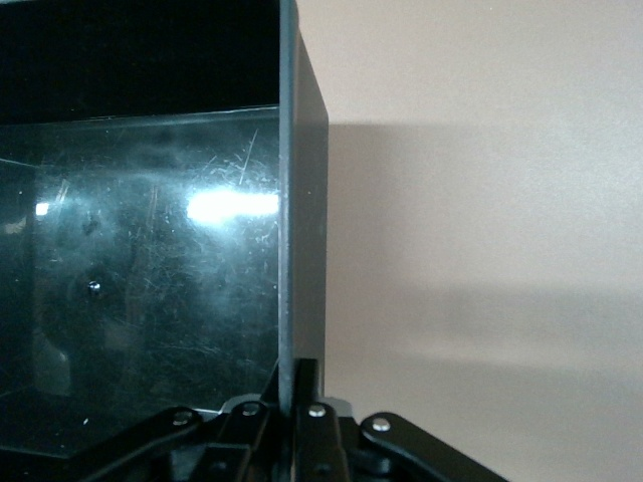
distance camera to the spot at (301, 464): 89 mm
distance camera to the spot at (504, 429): 254 mm
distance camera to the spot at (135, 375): 265 mm
